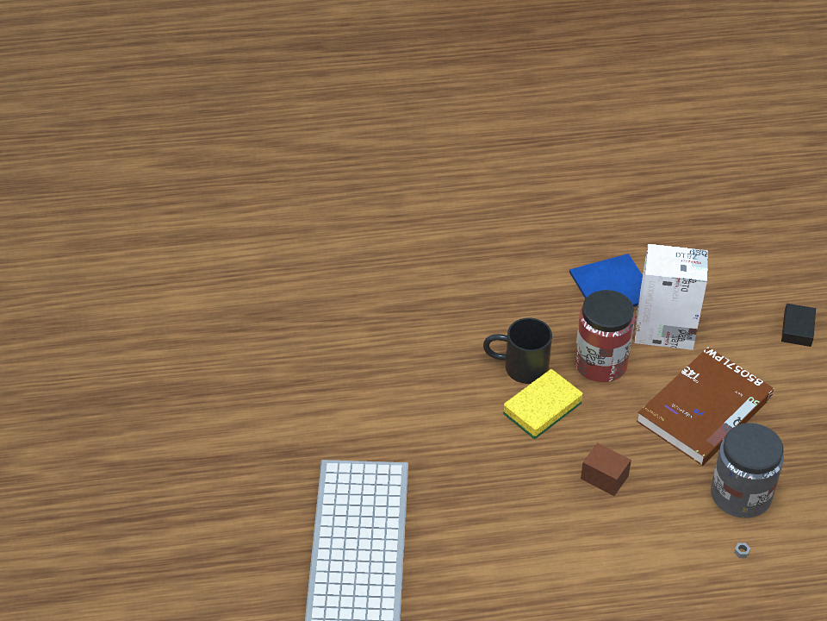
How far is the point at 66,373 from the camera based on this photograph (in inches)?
93.73

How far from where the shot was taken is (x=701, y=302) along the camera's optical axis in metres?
2.331

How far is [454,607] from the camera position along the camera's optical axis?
2.092 m

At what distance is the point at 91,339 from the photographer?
243.0 cm

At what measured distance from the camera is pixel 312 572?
2115mm

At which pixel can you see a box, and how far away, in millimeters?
(799, 324), 2420 millimeters

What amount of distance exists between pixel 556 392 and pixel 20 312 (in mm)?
883

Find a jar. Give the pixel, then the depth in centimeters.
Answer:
[747,470], 211.3 centimeters

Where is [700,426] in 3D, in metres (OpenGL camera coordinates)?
(0.434, -0.175, -2.280)

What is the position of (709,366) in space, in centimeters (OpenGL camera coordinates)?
(46.2, -8.8, -236.0)

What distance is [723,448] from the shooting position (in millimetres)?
2150

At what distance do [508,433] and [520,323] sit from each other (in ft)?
0.583

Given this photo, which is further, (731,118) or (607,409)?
(731,118)

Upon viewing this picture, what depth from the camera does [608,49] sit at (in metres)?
2.941

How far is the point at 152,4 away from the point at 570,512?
145.0 cm

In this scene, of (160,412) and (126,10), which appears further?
(126,10)

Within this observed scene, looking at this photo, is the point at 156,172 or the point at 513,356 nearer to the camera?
the point at 513,356

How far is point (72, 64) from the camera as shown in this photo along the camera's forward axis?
2911 mm

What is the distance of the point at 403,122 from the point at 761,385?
2.814 ft
